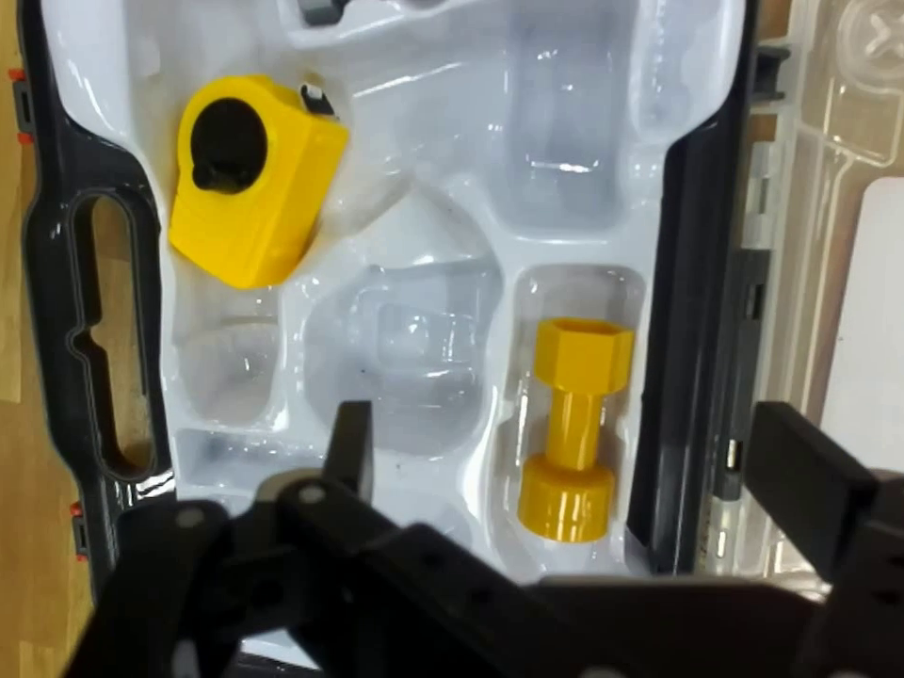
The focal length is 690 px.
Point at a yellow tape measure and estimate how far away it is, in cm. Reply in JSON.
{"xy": [260, 216], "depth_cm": 21.4}
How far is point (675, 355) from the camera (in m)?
0.21
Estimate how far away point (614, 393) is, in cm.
20.0
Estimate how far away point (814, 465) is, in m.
0.13
